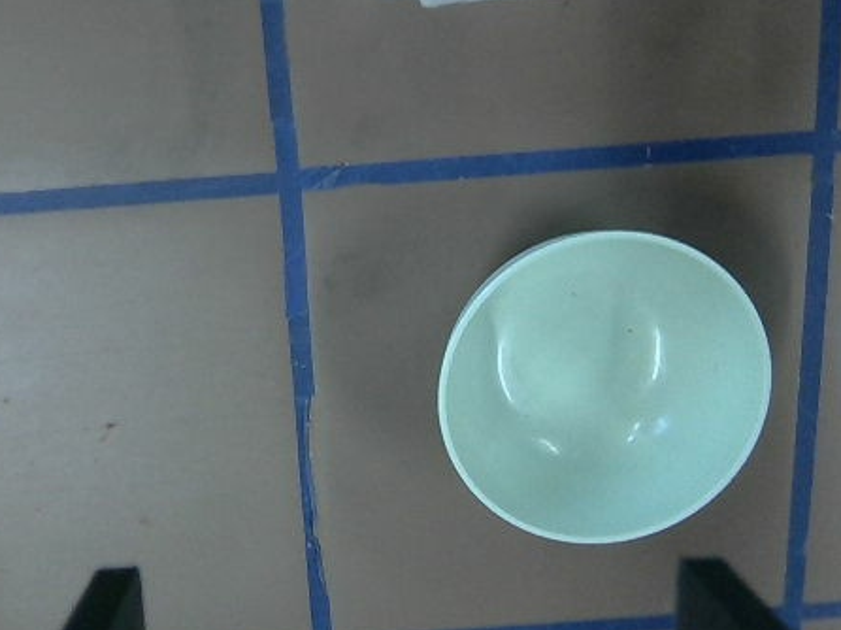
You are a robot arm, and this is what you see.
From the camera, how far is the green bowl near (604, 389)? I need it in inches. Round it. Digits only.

16

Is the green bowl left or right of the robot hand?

right

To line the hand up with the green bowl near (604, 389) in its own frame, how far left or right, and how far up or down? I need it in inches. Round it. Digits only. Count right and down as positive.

(4, 1)

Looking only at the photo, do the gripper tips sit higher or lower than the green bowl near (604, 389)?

lower

